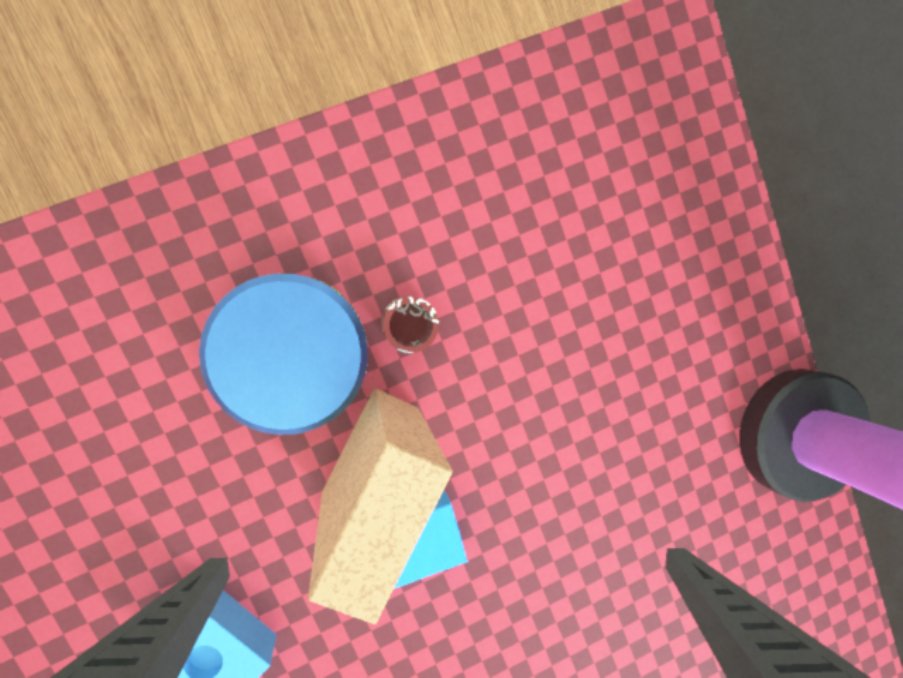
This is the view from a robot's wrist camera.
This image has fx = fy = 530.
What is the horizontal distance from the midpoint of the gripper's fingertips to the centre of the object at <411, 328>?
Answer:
0.04 m.
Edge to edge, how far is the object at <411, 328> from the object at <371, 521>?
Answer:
0.03 m.
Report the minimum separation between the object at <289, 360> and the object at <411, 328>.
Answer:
0.01 m.
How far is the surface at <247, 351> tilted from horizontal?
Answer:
0°.
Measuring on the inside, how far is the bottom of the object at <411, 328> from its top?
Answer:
0.02 m.
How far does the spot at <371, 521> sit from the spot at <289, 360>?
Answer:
0.10 m.
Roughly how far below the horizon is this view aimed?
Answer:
78°.
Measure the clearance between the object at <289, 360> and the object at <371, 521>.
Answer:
0.01 m.
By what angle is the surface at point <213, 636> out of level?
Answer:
0°.
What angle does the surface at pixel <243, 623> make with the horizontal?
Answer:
90°.
